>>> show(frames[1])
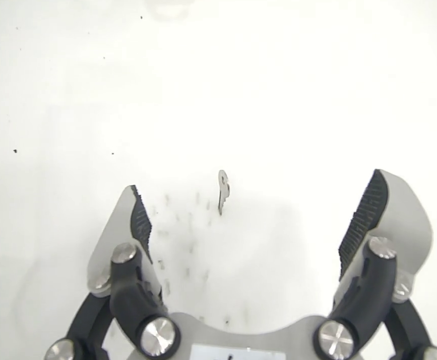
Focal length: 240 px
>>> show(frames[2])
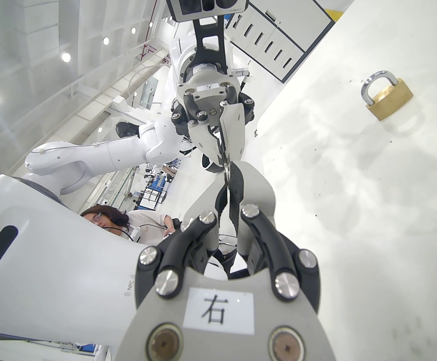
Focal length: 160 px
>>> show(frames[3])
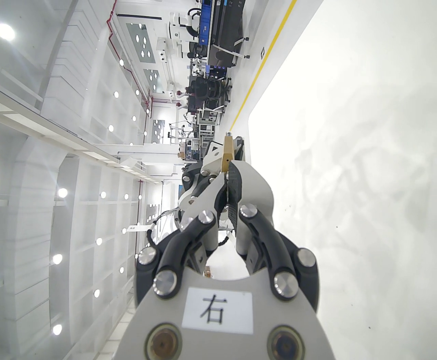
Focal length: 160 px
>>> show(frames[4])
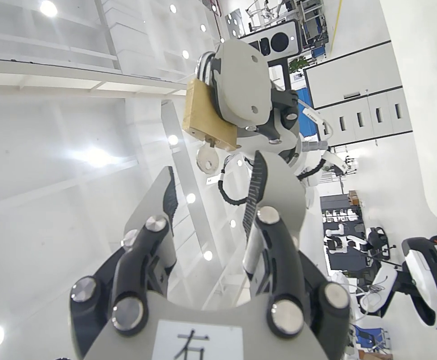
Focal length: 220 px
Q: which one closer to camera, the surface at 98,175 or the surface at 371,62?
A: The surface at 371,62
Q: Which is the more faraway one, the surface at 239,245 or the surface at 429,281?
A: The surface at 239,245
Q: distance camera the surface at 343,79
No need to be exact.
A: 176 cm
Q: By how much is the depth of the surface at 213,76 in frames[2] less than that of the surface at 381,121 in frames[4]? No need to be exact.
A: 160 cm
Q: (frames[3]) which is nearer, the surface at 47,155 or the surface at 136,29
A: The surface at 47,155
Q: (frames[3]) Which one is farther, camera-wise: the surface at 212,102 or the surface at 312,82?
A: The surface at 212,102
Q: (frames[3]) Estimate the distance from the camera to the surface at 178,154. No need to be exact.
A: 596 cm
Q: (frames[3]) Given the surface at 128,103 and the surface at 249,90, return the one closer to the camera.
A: The surface at 249,90
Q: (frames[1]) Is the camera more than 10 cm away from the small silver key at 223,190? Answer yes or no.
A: Yes
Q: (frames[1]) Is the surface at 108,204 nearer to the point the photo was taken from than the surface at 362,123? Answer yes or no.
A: Yes
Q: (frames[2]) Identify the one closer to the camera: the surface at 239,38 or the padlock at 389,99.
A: The padlock at 389,99
